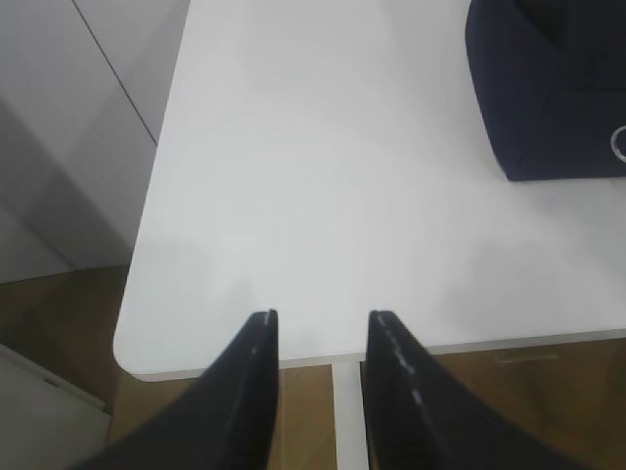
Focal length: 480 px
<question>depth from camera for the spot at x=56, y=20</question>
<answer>73.7 centimeters</answer>
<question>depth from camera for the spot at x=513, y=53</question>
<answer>35.2 centimeters</answer>
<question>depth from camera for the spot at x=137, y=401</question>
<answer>109.6 centimeters</answer>
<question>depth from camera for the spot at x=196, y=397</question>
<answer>7.9 centimeters</answer>
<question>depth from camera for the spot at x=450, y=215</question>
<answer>39.2 centimeters</answer>
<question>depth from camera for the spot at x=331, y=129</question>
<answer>47.2 centimeters</answer>
